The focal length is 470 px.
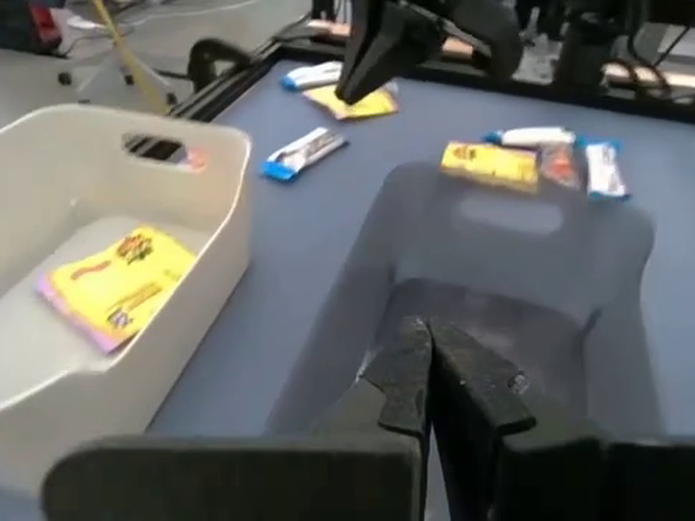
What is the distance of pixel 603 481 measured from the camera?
1.34 inches

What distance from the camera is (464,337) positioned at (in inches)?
3.55

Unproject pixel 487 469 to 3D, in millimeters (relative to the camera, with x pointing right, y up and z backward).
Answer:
(19, -29, -62)

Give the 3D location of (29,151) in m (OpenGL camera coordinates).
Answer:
(-0.187, 0.064, -0.290)

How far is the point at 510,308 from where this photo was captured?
0.29 metres

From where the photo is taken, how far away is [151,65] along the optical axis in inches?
100.55

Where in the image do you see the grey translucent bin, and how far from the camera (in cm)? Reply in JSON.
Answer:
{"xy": [510, 275], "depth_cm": 28.3}

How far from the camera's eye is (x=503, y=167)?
15.78 inches

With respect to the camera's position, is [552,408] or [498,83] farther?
[498,83]

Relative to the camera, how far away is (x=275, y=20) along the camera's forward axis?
318.8 centimetres

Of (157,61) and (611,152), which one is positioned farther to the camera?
(157,61)

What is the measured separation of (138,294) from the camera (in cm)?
28.2

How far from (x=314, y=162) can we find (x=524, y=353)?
0.801 ft

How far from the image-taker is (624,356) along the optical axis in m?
0.26

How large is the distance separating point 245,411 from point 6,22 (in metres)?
3.35

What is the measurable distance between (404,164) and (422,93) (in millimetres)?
158

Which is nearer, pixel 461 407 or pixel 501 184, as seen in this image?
pixel 461 407

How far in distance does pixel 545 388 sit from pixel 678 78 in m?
0.52
